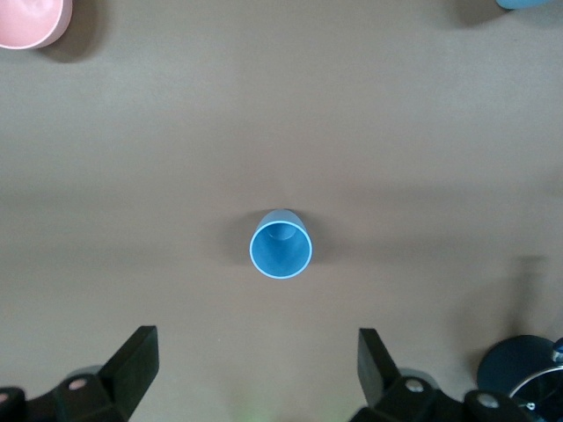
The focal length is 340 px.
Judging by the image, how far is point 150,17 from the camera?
17.75 inches

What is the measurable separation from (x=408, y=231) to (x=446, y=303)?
0.487 ft

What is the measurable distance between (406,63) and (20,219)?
62.2 cm

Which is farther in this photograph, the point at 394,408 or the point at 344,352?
the point at 344,352

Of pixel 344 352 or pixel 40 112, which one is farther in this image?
pixel 344 352

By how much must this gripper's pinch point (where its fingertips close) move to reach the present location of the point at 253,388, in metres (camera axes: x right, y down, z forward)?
(-0.043, 0.258, 0.447)

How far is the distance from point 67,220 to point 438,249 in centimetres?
58.5

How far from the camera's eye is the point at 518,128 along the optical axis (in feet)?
1.603

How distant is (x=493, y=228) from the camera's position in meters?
0.529

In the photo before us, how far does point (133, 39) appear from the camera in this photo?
45.8cm

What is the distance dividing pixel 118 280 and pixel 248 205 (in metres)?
0.251

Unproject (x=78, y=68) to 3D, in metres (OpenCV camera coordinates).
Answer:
(-0.285, -0.200, 0.468)

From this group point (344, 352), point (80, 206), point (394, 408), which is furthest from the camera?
point (344, 352)

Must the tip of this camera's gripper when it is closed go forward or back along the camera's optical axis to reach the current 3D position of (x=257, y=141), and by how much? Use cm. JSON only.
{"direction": "forward", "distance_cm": 33.1}

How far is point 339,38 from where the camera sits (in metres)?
0.457

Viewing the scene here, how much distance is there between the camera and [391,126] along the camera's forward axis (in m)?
0.488

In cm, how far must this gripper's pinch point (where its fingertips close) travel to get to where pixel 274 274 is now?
27.8

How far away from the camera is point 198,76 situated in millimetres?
471

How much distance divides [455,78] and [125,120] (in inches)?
18.50

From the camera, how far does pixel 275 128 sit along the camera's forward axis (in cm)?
48.9

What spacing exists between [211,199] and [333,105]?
22.6 centimetres

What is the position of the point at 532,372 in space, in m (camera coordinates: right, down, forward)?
(0.368, 0.237, 0.499)

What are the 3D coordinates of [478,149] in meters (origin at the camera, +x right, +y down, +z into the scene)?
(0.286, -0.093, 0.496)

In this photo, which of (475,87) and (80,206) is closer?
(475,87)

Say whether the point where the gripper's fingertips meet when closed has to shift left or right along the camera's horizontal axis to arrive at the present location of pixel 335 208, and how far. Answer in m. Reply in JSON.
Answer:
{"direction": "right", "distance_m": 0.090}

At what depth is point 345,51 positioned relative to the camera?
1.515 feet

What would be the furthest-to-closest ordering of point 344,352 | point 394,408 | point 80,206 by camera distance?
point 344,352 > point 80,206 > point 394,408
